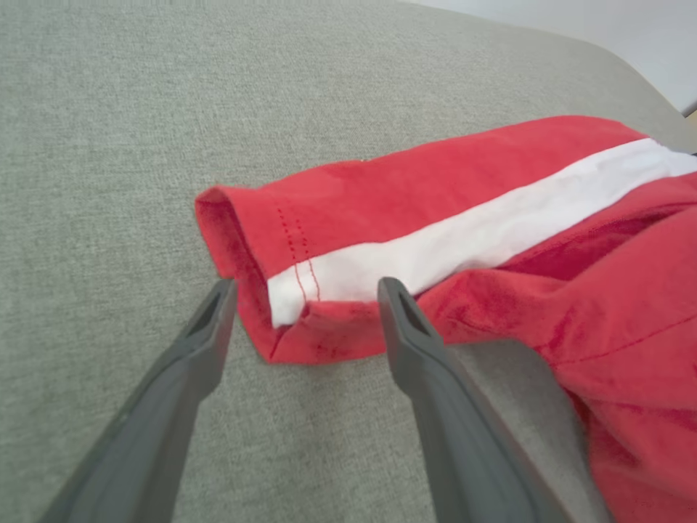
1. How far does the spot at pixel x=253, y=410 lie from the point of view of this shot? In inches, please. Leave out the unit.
4.2
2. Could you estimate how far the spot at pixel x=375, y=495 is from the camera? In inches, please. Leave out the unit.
4.5
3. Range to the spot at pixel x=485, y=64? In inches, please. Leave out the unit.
11.0
